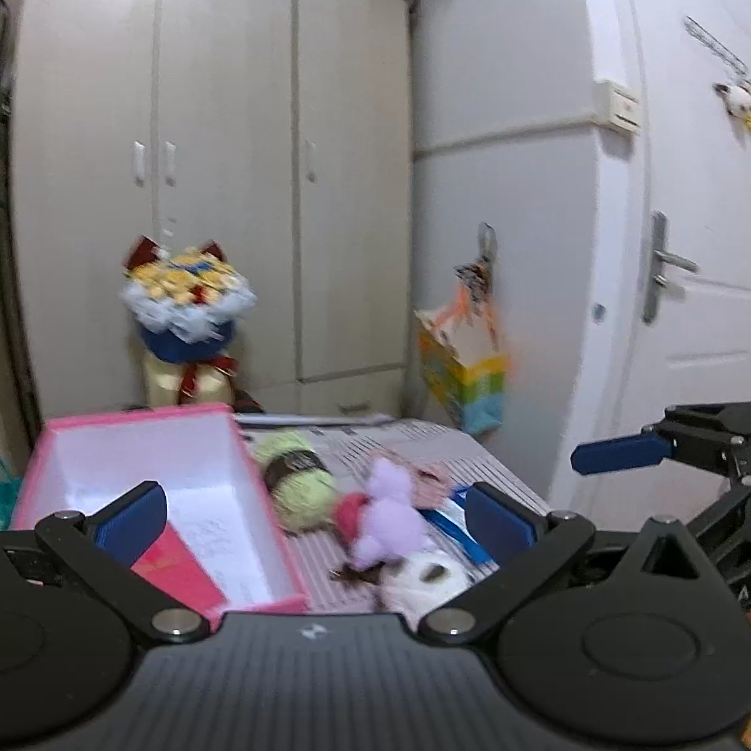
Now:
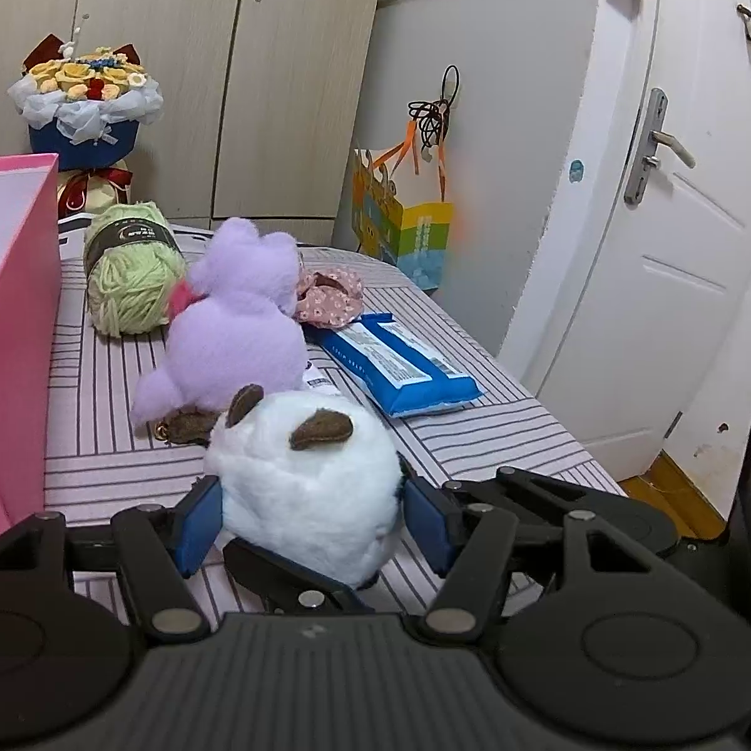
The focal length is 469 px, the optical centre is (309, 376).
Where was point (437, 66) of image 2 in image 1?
[473, 222]
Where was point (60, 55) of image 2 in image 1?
[155, 257]
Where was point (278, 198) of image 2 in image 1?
[354, 355]
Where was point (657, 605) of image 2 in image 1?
on the gripper
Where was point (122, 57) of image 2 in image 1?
[212, 258]
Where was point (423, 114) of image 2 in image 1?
[469, 275]
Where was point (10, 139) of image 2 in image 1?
[112, 326]
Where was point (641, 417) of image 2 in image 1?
[691, 487]
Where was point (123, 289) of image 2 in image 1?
[306, 507]
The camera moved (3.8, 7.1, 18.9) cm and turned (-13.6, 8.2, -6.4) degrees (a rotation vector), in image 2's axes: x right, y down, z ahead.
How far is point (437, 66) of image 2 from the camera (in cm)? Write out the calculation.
In image 1: (473, 222)
Lens distortion: too large to triangulate
Depth ≈ 79.5 cm
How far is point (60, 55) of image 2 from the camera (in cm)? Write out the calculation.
In image 1: (155, 257)
Lens distortion: too large to triangulate
Depth ≈ 58.3 cm
